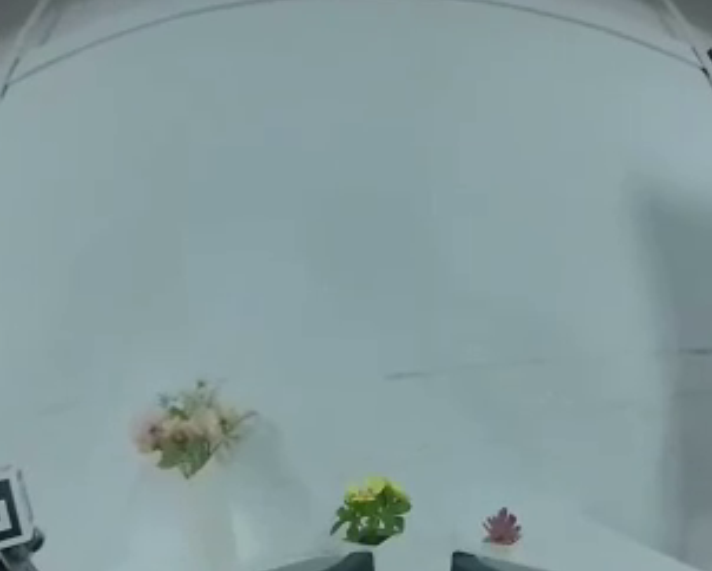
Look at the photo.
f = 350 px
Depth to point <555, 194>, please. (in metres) approx. 0.758 m
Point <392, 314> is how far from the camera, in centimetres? approx. 66.7 cm
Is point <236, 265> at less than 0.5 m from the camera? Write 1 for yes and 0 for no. 0
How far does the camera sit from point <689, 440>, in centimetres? approx. 55.0 cm
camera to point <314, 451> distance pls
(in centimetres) approx. 58.6 cm
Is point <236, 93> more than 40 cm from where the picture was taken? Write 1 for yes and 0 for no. 1
